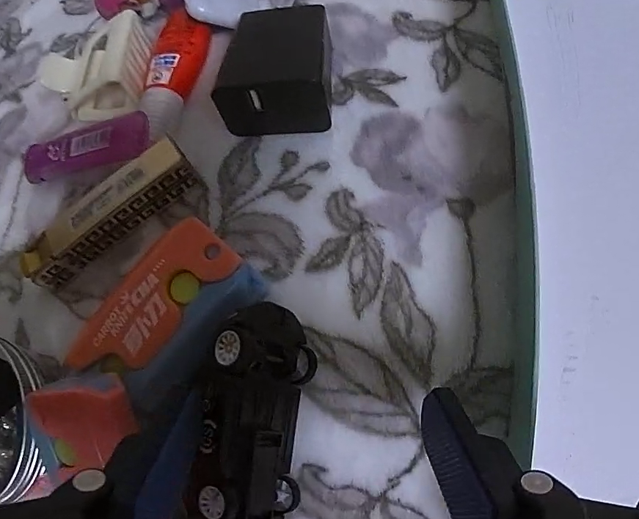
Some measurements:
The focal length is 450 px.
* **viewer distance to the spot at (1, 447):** 125 mm.
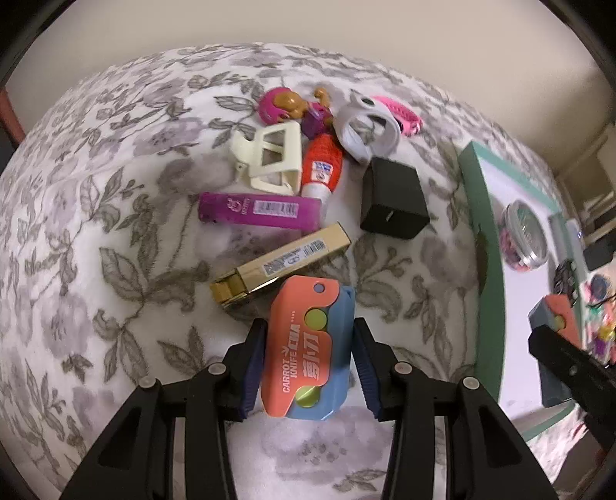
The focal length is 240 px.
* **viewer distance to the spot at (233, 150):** 135 mm.
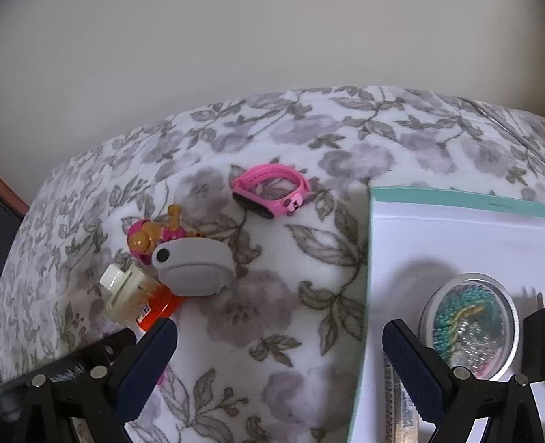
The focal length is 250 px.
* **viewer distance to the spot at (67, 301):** 230 mm.
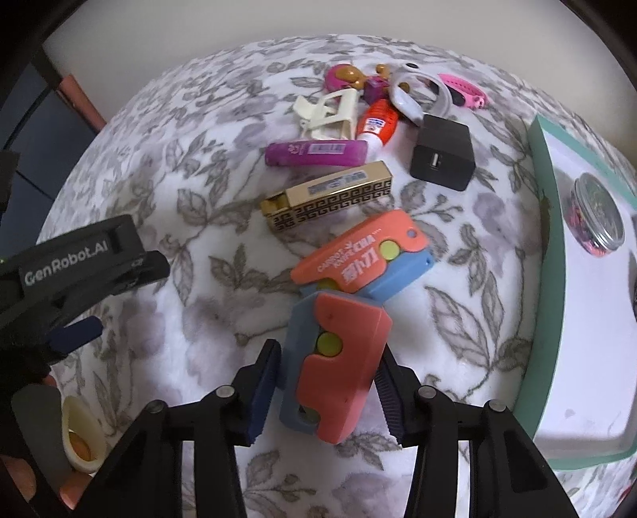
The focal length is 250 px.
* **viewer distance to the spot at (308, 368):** 93 mm.
